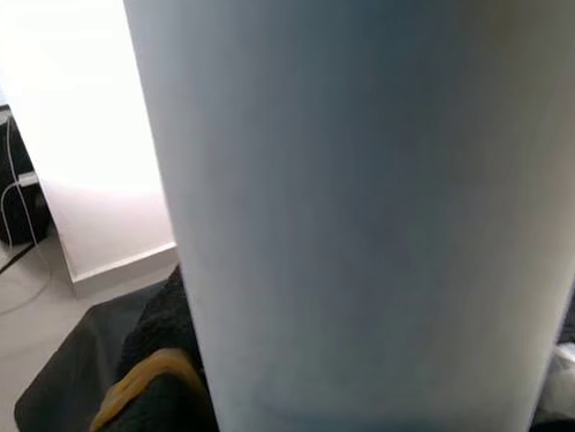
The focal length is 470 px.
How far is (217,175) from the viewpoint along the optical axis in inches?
2.04

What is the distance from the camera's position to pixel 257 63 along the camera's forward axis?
0.144ft

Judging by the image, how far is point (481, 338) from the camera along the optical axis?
0.183 ft

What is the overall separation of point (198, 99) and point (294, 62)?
0.47 inches

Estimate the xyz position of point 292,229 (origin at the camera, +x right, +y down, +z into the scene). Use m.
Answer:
(0.000, 0.002, 0.050)

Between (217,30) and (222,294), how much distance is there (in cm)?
3.2

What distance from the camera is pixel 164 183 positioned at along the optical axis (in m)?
0.06

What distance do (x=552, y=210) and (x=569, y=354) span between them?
1.17 inches

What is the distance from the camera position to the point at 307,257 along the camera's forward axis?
0.05m

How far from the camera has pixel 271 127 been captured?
46 mm

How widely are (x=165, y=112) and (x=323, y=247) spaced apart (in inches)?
0.94

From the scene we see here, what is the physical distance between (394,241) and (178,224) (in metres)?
0.03

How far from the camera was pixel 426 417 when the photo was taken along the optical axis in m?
0.06

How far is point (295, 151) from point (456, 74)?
0.054 ft

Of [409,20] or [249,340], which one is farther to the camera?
[249,340]

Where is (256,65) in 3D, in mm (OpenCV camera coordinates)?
(-3, -14, 44)

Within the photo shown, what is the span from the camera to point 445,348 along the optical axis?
0.06 meters

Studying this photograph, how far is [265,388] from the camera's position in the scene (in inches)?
2.51

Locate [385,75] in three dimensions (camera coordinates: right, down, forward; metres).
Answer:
(0.009, -0.013, 0.042)
